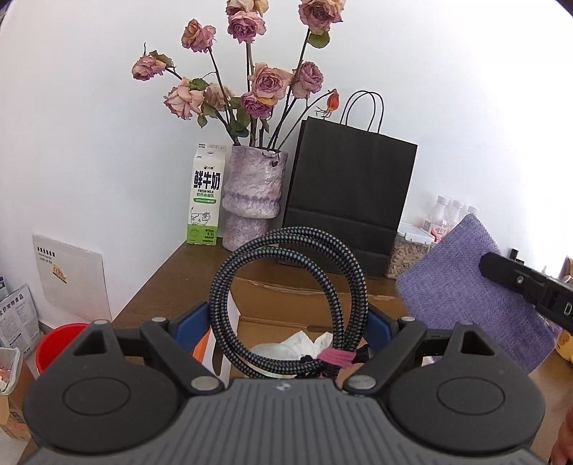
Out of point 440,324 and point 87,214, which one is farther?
point 87,214

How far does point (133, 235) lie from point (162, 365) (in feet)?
2.51

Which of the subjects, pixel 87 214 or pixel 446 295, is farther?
pixel 87 214

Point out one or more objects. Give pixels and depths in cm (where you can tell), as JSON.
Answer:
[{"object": "coiled black braided cable", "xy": [286, 304]}, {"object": "red bucket", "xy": [59, 345]}, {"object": "cardboard box", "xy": [304, 300], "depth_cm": 37.3}, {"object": "black paper bag", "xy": [349, 189], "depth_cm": 54.9}, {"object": "milk carton", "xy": [207, 195], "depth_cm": 57.2}]

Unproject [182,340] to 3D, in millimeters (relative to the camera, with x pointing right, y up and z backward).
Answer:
(-45, -45, -106)

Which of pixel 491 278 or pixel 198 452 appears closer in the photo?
pixel 198 452

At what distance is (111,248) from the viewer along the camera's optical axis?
2.396 ft

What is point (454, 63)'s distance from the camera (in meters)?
0.52

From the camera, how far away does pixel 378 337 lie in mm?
112

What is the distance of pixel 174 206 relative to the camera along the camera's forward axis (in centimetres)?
68.1

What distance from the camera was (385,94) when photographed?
567 millimetres

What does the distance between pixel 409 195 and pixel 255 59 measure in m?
0.53

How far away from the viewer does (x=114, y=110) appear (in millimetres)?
588

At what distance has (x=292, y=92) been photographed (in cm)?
43.5

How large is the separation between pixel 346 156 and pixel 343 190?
0.07m

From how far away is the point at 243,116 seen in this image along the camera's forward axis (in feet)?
1.62

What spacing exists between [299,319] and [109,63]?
0.85 metres

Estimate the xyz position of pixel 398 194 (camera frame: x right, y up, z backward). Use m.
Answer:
(0.246, 0.097, -0.537)
